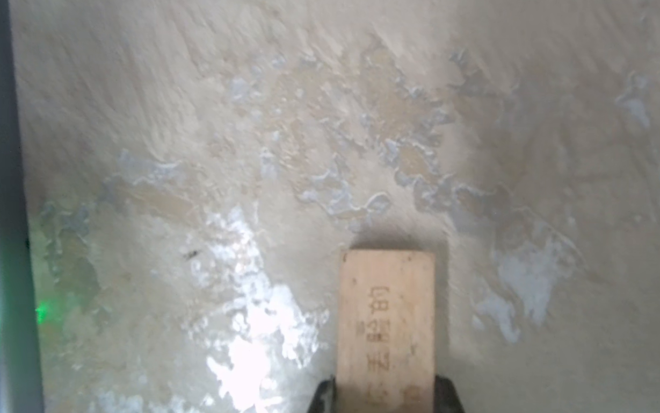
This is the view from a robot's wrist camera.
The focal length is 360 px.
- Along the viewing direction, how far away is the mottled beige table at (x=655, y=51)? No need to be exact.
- approx. 101 mm
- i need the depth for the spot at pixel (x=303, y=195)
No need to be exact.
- approx. 114 mm
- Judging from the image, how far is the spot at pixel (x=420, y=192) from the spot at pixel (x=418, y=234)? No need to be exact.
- approx. 12 mm
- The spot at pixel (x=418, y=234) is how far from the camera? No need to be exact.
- approx. 107 mm
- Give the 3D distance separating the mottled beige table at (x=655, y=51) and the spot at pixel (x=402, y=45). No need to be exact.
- approx. 81 mm
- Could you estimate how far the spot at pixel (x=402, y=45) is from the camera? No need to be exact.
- approx. 115 mm
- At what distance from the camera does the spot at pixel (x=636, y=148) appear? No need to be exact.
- approx. 99 mm
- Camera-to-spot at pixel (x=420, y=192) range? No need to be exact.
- approx. 108 mm
